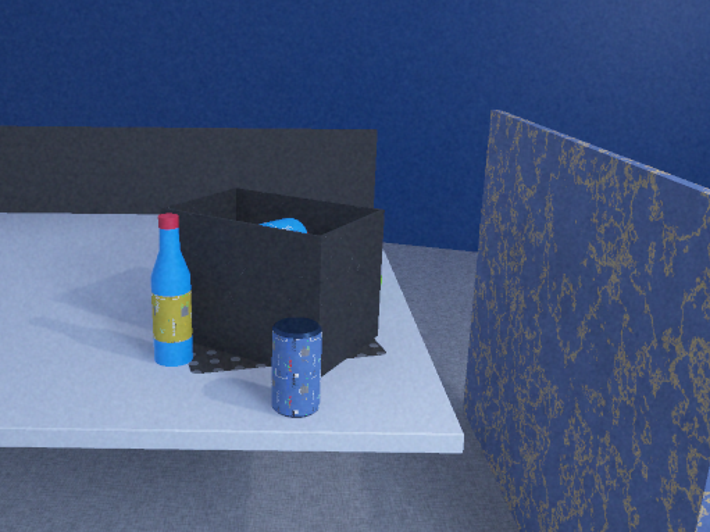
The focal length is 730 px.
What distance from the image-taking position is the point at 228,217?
4.270ft

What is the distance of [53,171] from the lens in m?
1.93

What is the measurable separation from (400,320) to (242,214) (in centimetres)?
34.4

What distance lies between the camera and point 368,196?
79.82 inches

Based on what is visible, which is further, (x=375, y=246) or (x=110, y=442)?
(x=375, y=246)

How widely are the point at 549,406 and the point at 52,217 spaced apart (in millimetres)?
1347

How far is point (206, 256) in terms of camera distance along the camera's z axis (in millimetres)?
1123

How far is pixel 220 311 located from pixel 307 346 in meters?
0.25

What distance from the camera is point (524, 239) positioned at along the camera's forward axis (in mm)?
1722

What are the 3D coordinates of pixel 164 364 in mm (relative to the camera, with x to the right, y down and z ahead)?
(-292, 152, 1094)

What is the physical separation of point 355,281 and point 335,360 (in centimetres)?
12.6

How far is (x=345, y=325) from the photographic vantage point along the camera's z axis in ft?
3.71

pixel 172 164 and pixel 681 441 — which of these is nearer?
pixel 681 441

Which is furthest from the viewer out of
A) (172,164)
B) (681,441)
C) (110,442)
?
(172,164)

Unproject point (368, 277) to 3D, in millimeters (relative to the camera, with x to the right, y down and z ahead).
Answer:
(21, 18, 1175)

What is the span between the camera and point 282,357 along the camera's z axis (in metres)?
0.94

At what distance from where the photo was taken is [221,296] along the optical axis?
3.704ft
